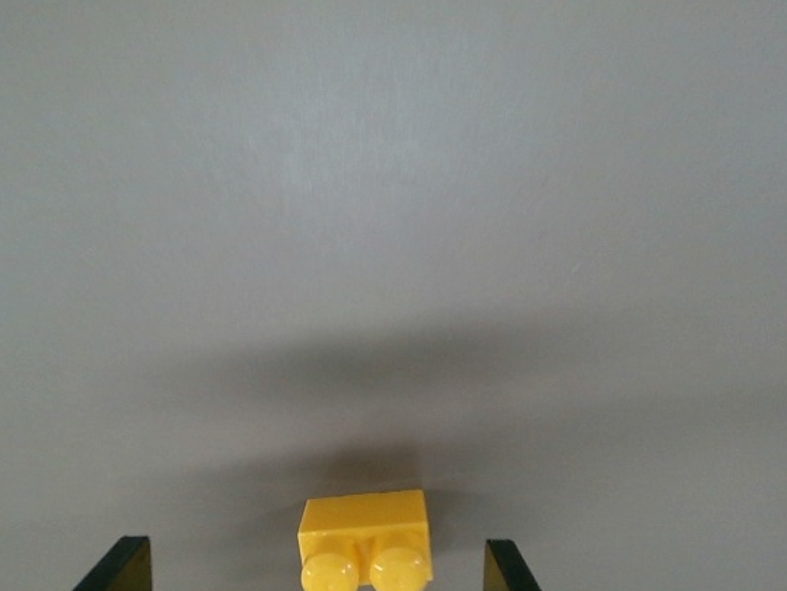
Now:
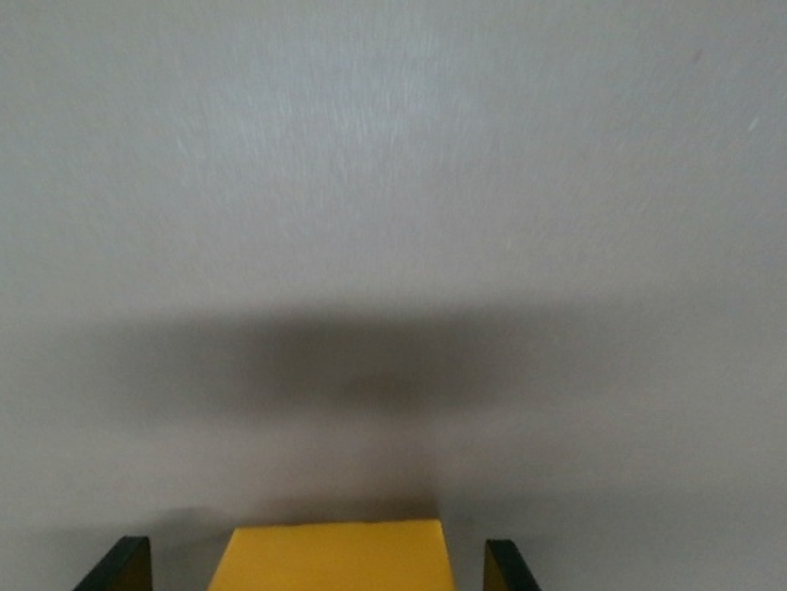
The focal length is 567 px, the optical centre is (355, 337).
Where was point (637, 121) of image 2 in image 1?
[510, 268]
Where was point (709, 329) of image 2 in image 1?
[561, 373]
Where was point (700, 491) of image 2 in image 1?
[567, 463]
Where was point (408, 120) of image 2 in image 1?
[389, 274]
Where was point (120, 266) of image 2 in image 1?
[240, 356]
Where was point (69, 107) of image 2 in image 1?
[212, 277]
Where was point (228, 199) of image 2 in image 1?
[296, 319]
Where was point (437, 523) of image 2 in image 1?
[419, 488]
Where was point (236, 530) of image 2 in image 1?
[307, 497]
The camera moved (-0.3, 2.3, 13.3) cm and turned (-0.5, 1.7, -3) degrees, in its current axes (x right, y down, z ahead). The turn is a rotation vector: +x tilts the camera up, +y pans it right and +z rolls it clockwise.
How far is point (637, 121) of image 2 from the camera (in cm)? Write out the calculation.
Match in image 1: (510, 268)
Lens distortion: small
Without the rotation = (510, 268) rotated by (0.5, -1.7, 3) degrees = (496, 271)
Disparity in y = 271 - 121 = 150 px
Pixels from centre = 271 - 337 = -66 px
Depth = (focal length * move down - pixels from centre * move ahead) / disparity = (567 * 2.3 - (-66) * 13.3) / 150 = (1304.1 - (-877.8)) / 150 = 2181.9 / 150 = 14.5 cm
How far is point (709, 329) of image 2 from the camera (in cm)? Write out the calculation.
Match in image 1: (561, 373)
Lens distortion: small
Without the rotation = (561, 373) rotated by (0.5, -1.7, 3) degrees = (540, 378)
Disparity in x = 540 - 709 = -169 px
Pixels from centre = 540 - 355 = 185 px
Depth = (focal length * move right - pixels from centre * move ahead) / disparity = (567 * (-0.3) - 185 * 13.3) / (-169) = (-170.1 - 2460.5) / (-169) = -2630.6 / (-169) = 15.6 cm
